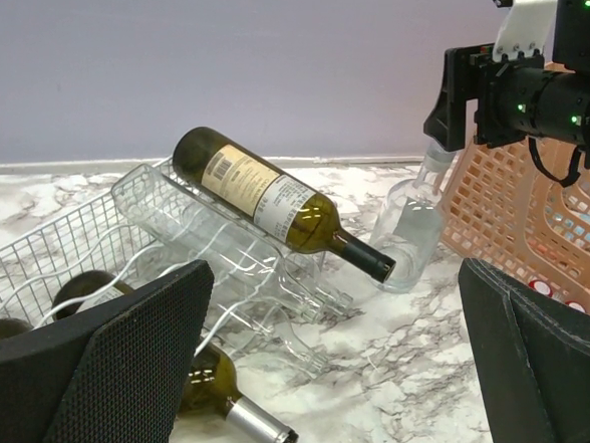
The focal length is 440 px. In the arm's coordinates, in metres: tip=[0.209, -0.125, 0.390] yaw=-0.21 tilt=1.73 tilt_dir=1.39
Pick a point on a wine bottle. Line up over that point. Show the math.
Wine bottle: pixel (212, 393)
Going straight down, the gripper lands: below the picture
Gap right in the picture: about -0.064 m
Gap up in the picture: about 0.107 m
Picture right, in the arm's axes = (cos(yaw), sin(yaw)) = (cos(-0.21), sin(-0.21)) = (0.978, -0.208)
Picture up, in the arm's axes = (-sin(yaw), cos(yaw)) = (0.208, 0.978)
Move = gap right * picture right + gap up * picture up = -0.064 * (0.978, -0.208) + 0.107 * (0.208, 0.978) = (-0.040, 0.118) m
New position = tip + move = (0.209, -0.125) + (-0.040, 0.118) = (0.169, -0.007) m
Length of the move = sqrt((-0.040)^2 + 0.118^2) = 0.125 m
Lined up before the move (within 0.02 m)? 0.125 >= 0.02, so no
